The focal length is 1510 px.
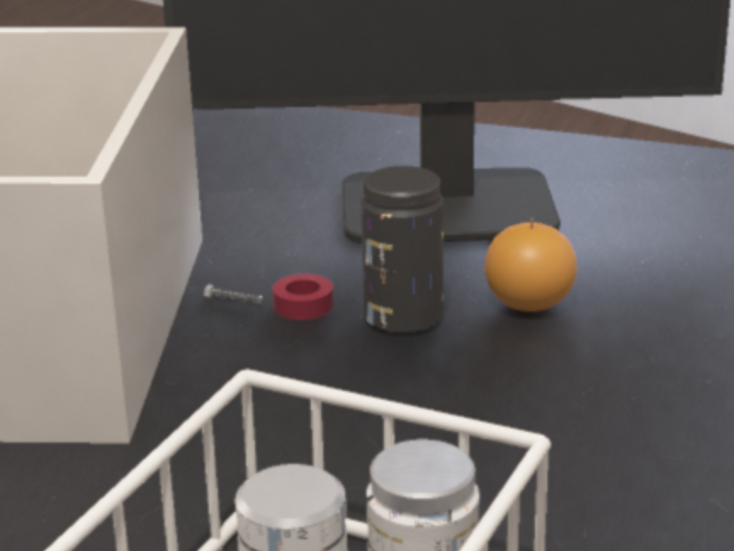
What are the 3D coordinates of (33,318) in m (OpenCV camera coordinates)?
(-0.252, 0.033, 1.143)

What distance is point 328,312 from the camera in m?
1.381

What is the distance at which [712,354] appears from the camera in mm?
1294

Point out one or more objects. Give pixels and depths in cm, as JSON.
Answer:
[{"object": "jar", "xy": [420, 543], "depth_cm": 89.1}, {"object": "monitor", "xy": [449, 21], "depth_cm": 149.6}]

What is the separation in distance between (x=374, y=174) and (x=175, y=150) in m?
0.194

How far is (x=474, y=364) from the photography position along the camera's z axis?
1.288m

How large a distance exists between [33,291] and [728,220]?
748mm

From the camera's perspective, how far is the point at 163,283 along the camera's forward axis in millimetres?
1328

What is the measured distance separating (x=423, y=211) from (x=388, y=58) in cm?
27.6

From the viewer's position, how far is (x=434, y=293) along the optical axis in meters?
1.329

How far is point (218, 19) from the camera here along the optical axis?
148.9 cm

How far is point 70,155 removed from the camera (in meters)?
1.482

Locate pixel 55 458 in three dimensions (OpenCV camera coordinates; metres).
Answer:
(-0.241, 0.141, 1.170)

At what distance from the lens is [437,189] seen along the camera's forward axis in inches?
51.04
